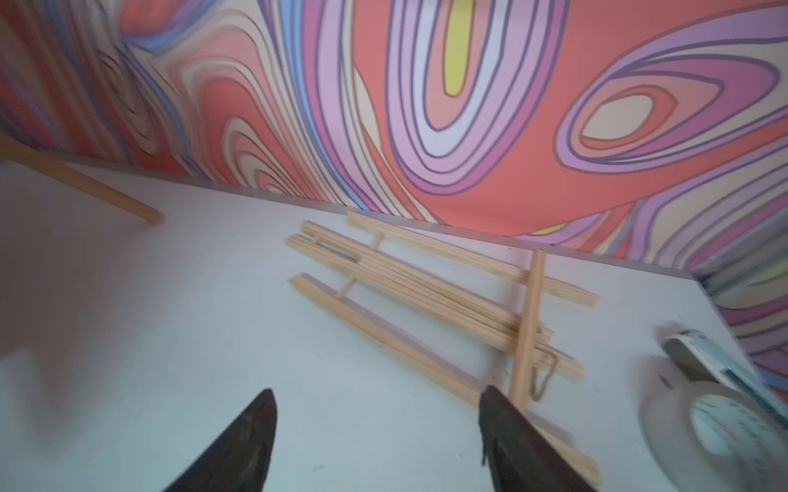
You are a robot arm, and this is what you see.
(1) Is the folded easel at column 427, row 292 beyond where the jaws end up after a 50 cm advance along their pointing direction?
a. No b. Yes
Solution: a.
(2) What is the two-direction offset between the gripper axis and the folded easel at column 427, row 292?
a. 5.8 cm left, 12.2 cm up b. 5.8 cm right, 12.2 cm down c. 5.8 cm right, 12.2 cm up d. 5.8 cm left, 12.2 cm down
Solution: b.
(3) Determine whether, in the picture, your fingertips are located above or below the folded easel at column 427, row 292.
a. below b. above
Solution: a.
